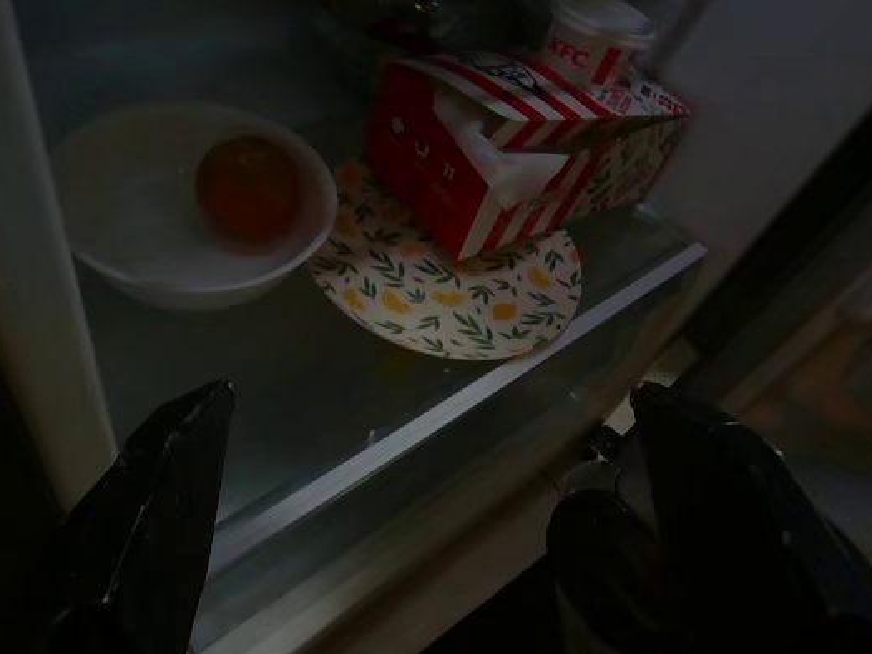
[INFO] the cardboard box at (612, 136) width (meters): 0.09
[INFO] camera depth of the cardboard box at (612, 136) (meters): 0.35
